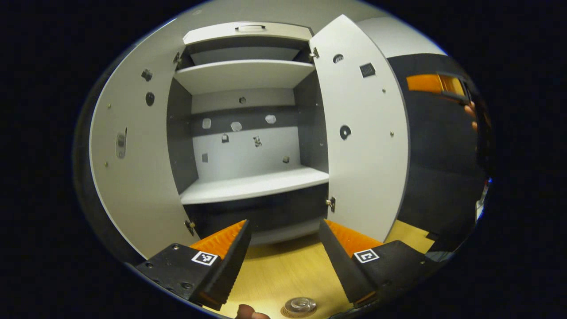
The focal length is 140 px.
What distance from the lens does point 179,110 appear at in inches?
14.07

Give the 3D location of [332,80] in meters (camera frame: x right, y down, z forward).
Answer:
(0.140, -0.260, 0.322)

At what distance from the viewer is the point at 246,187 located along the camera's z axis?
413 millimetres

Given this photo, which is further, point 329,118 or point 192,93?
point 192,93

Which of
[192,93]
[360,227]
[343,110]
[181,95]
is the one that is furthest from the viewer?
[192,93]

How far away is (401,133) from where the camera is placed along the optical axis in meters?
0.177

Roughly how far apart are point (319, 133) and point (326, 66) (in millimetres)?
260

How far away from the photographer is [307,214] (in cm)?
47.0

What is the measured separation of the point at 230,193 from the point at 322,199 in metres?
0.306

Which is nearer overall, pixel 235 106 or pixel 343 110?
pixel 343 110

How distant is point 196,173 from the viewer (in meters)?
0.530

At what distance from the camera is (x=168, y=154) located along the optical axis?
27.5 cm

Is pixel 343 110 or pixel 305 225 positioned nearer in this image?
pixel 343 110

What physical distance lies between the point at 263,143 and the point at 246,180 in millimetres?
209

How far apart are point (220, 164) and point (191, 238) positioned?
376 millimetres

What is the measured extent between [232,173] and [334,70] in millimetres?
589

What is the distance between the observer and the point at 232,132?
0.569 m

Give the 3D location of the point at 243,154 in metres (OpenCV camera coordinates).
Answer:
(-0.170, -0.034, 0.598)

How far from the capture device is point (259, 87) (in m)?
0.568

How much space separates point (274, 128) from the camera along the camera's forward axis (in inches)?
24.30

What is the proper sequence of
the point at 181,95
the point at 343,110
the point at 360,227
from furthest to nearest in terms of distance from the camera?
the point at 181,95, the point at 343,110, the point at 360,227

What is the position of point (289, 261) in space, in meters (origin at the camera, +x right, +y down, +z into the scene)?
(0.024, 0.360, 0.342)

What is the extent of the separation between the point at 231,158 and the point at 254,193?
11.31 inches
